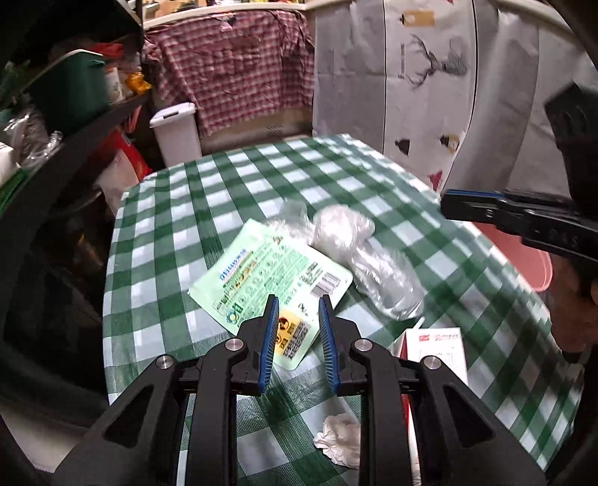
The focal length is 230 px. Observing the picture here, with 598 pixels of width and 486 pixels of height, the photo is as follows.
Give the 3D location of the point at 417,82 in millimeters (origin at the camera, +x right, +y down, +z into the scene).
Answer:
(348, -477, 487)

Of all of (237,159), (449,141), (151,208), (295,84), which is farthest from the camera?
(295,84)

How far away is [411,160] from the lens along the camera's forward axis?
26.11 inches

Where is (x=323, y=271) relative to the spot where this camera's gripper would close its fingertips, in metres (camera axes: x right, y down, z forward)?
(0.019, -0.012, 0.055)

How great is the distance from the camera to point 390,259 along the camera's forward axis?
0.647ft

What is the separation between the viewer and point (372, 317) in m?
0.181

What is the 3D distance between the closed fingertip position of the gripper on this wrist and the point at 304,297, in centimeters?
4.1

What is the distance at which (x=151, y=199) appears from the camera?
12.01 inches

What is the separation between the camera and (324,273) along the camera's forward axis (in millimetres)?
184

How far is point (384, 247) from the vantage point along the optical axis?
0.779ft

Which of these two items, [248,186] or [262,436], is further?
[248,186]

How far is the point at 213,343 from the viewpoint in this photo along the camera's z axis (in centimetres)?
16.5

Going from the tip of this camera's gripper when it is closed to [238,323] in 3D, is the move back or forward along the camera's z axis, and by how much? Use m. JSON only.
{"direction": "forward", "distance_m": 0.041}

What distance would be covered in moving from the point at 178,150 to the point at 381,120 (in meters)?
0.798

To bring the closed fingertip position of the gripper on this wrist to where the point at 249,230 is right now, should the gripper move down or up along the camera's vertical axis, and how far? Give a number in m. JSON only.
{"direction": "up", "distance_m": 0.048}

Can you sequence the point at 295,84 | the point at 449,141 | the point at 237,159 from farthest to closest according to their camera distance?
the point at 295,84
the point at 449,141
the point at 237,159

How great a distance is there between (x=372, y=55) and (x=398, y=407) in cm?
90.2

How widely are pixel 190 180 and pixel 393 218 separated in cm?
31.6

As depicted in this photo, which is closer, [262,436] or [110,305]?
[262,436]

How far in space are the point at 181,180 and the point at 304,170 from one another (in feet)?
0.683

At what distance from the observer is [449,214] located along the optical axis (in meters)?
0.136

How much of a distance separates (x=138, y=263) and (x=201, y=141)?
1053 mm

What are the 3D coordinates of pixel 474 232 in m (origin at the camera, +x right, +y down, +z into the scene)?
(0.244, -0.016, 0.252)

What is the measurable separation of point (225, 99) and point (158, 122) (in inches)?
15.04

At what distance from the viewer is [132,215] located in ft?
0.922

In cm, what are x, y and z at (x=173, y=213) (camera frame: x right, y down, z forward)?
(-17.4, -4.2, 28.0)

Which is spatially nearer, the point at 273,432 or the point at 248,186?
the point at 273,432
